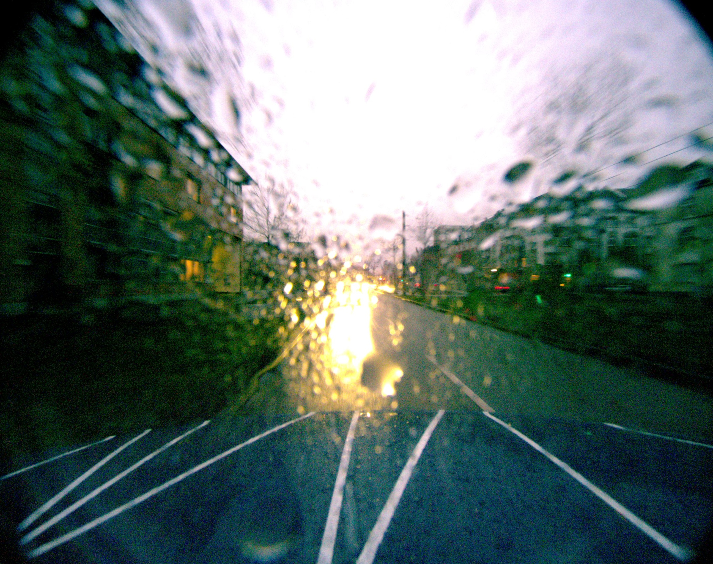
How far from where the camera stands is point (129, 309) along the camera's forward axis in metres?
13.2

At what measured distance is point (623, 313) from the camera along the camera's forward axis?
40.2 feet

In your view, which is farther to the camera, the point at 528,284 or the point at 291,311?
the point at 528,284

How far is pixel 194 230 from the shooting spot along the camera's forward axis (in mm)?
20195

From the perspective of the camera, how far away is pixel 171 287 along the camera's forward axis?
57.5 ft

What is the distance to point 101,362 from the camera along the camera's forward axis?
4.83 meters

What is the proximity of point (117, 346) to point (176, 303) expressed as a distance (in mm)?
13421

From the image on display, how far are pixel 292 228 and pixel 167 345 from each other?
13.2 meters

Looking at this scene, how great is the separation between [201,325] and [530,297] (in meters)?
25.3

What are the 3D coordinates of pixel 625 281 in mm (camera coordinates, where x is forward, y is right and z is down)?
(47443, 50686, -682)

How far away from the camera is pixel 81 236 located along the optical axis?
11630mm

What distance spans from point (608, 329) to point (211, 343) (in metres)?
11.7

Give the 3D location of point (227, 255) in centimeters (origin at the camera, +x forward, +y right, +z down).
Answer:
(2928, -1522, -342)

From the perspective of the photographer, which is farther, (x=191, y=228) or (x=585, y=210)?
(x=585, y=210)

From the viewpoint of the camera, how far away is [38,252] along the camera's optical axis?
35.5 ft

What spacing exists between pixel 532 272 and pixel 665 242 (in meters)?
21.6

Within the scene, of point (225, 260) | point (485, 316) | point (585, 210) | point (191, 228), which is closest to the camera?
point (485, 316)

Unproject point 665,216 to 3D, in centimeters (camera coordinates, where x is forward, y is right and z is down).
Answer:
(2970, 3645, -805)

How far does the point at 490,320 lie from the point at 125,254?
18649 mm

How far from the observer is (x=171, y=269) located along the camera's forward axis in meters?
18.2

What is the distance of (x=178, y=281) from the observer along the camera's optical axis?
1849cm

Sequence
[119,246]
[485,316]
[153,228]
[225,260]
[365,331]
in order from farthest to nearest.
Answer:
[225,260] > [153,228] > [119,246] > [485,316] > [365,331]

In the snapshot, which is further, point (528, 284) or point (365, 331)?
point (528, 284)
